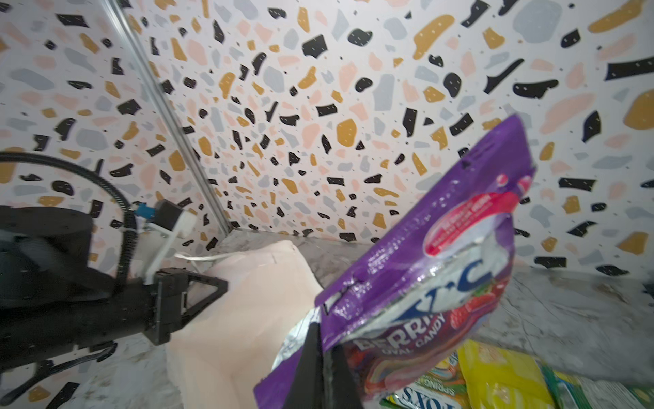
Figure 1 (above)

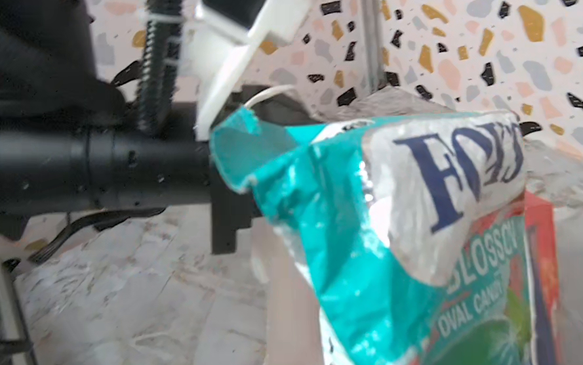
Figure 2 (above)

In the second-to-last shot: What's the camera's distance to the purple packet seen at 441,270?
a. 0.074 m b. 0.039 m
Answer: a
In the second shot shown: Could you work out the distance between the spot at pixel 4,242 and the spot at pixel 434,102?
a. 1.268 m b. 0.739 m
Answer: b
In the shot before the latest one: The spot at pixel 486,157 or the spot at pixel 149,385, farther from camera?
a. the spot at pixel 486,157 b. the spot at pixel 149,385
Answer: b
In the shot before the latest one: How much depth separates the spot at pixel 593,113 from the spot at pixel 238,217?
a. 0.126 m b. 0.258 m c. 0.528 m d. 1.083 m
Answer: c
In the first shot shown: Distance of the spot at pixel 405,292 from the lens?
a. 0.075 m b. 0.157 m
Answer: a
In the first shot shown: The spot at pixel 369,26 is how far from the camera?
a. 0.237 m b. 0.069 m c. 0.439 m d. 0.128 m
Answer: c
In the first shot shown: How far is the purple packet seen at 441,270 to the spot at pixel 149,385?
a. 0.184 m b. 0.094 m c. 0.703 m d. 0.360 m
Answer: c
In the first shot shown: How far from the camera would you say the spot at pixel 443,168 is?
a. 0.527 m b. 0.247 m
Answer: a
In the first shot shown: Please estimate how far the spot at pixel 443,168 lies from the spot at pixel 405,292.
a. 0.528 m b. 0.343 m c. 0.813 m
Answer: a
